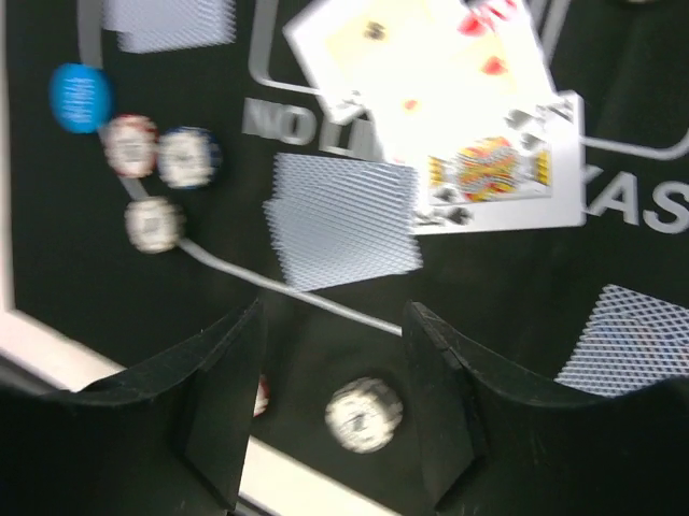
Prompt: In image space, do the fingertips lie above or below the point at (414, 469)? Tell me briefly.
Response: The fingertips appear above the point at (414, 469) in the frame.

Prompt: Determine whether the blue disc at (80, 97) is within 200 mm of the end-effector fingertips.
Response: No.

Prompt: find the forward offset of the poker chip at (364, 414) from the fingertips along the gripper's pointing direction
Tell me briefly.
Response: Still 8 mm.

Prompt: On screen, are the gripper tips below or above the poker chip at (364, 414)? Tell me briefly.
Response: The gripper tips appear above the poker chip at (364, 414) in the picture.

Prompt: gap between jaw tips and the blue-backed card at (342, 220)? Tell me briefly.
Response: 115 mm in a straight line.

